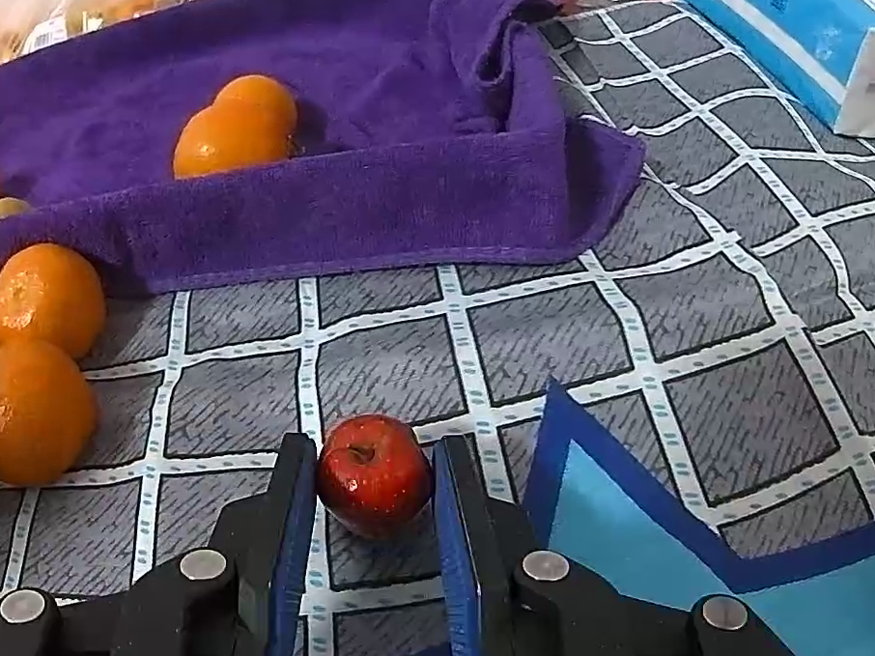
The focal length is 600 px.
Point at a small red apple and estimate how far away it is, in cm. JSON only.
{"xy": [374, 485], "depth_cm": 10.4}
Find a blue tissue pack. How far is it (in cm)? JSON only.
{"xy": [808, 16], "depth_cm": 18.0}
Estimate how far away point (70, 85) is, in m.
0.324
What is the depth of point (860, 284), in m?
0.137
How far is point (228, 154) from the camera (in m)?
0.177
